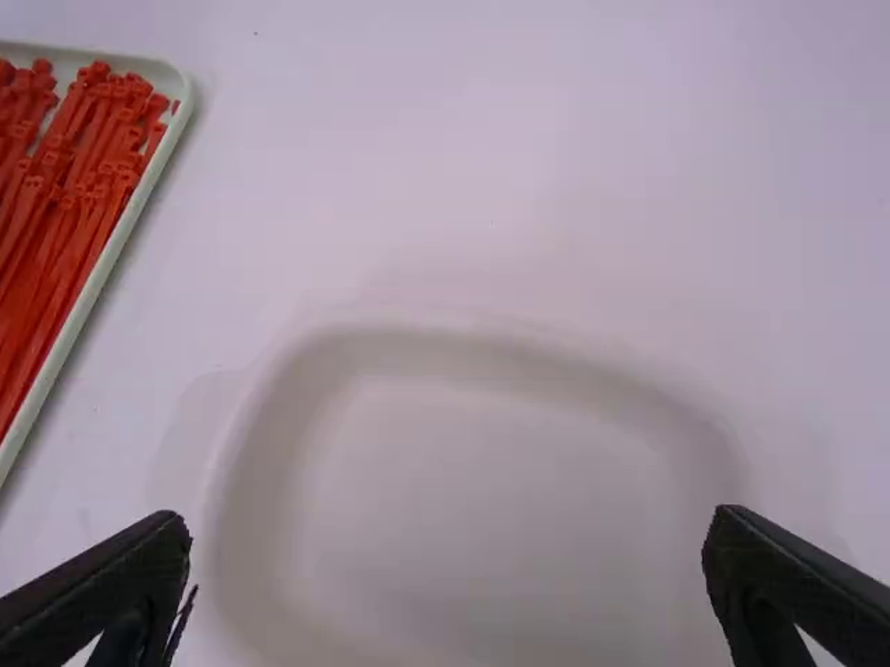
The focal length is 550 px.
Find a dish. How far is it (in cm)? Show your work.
Location: (474, 334)
Endpoints: (210, 493), (740, 493)
Span in the image = 740 - 210 = 530 px
Real span ≈ 18.5 cm
Depth = focal length · real span / span in the image = 550 · 18.5 / 530 = 19.2 cm
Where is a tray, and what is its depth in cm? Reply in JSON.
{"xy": [123, 234], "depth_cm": 27.9}
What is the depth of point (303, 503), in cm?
22.4
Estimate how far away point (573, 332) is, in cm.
24.3
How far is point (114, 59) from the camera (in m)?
0.33
